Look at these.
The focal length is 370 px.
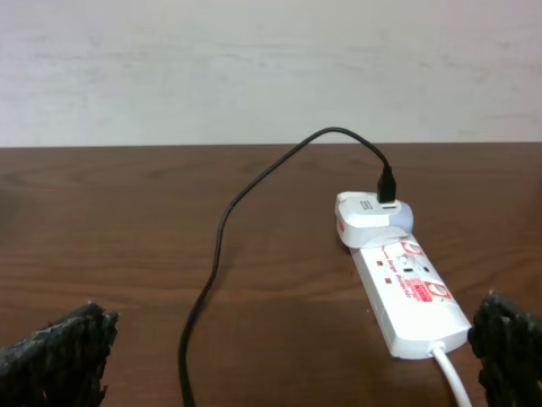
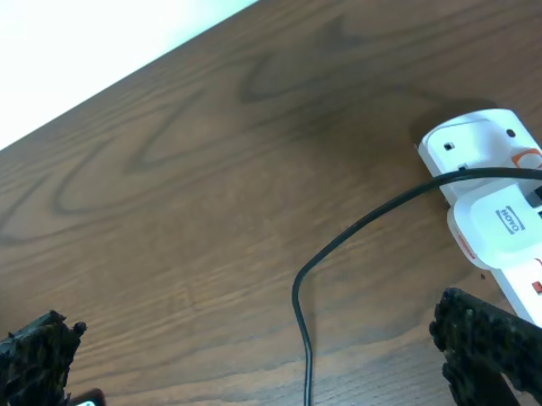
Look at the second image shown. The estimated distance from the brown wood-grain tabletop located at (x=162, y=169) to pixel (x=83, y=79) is 13.9 cm.
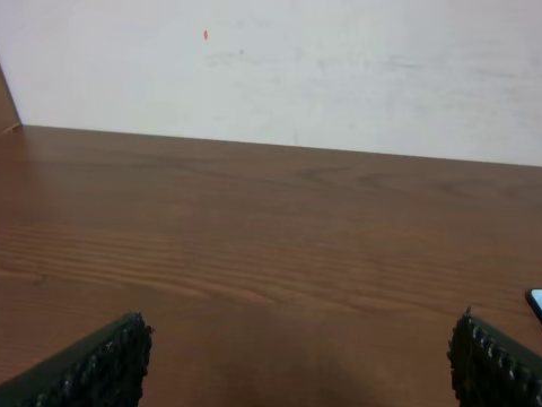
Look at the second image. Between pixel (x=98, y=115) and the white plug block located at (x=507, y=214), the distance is 38.5 cm.
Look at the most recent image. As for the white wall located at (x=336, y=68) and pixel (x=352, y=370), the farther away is the white wall located at (x=336, y=68).
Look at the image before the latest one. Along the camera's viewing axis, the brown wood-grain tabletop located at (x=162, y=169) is 35.9 cm out.
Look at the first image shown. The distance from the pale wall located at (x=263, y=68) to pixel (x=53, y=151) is 35.8 cm.
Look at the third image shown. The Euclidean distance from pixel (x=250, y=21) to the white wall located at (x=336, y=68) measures 14.1 cm.
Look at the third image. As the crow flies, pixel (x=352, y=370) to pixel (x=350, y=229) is 18.1 cm.
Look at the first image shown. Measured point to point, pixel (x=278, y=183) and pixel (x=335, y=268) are 17.9 cm apart.
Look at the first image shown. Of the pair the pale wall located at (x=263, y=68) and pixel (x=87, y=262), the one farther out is the pale wall located at (x=263, y=68).
